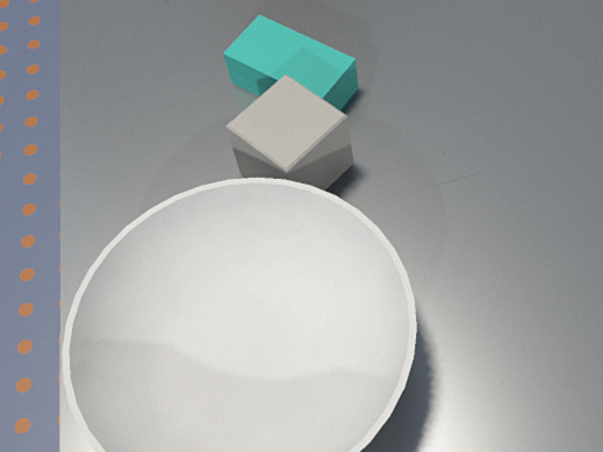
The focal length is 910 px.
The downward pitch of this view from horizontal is 58°.
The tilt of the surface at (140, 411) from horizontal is 41°.
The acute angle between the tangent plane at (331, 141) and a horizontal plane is 90°.
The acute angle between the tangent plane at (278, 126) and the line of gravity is 90°.
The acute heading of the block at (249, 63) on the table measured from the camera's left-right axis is 36°.
